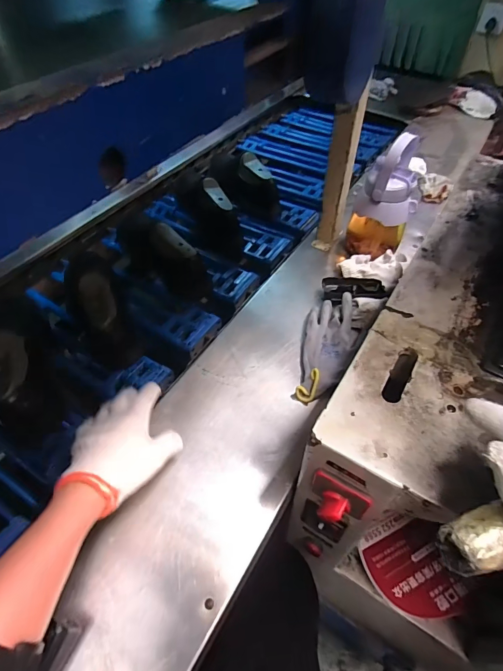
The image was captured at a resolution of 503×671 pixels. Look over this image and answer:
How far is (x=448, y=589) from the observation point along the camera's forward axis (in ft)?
1.886

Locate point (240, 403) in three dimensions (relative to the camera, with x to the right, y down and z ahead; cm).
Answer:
(-1.7, 10.2, 57.3)

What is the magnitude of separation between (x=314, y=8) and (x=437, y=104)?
1.222 m

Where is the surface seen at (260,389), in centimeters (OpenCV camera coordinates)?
(1.5, 8.4, 59.1)

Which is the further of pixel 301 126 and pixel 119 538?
pixel 301 126

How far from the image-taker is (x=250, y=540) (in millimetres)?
457

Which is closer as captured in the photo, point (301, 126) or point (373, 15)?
point (373, 15)

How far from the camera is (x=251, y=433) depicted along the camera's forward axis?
540 mm

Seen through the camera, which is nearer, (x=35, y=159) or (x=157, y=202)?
(x=35, y=159)

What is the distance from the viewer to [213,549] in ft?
1.467

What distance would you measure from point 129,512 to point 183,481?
7.2 cm

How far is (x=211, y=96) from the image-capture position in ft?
1.196

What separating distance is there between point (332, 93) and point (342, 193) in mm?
269

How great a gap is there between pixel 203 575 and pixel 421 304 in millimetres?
419

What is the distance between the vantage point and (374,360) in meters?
0.430

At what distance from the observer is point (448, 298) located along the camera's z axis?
49.9 centimetres

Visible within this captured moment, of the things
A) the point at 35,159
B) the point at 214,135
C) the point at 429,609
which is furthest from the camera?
the point at 214,135

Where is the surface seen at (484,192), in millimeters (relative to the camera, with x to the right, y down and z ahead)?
(415, -254, 678)

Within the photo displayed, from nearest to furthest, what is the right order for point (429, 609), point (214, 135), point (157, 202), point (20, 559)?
point (20, 559), point (429, 609), point (157, 202), point (214, 135)

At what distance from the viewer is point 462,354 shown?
435mm

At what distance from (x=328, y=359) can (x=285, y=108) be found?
1155 millimetres

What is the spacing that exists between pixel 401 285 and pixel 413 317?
61 mm

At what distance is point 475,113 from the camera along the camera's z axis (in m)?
1.306
